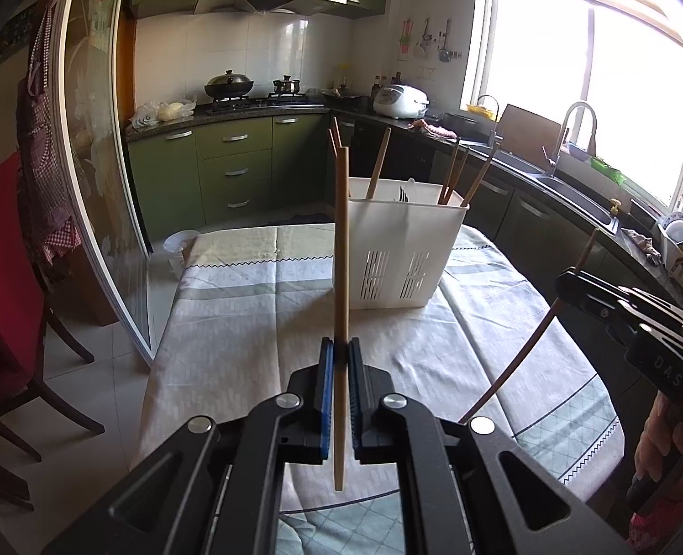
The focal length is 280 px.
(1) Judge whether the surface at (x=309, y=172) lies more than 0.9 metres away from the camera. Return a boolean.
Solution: true
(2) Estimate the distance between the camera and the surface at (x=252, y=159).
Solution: 1.56 metres
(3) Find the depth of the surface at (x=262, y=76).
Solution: 1.65 metres
